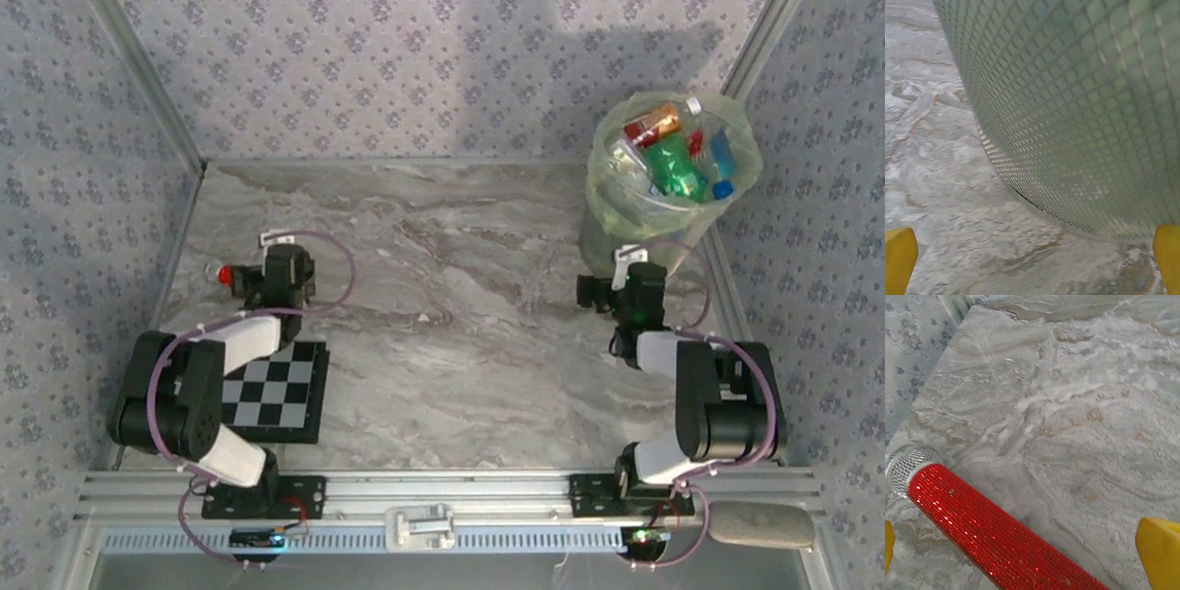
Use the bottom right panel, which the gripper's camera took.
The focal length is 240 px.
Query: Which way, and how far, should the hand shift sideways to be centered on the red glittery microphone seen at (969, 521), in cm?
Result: 2.8 to the left
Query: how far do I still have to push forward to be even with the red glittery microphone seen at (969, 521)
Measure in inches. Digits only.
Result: 2.0
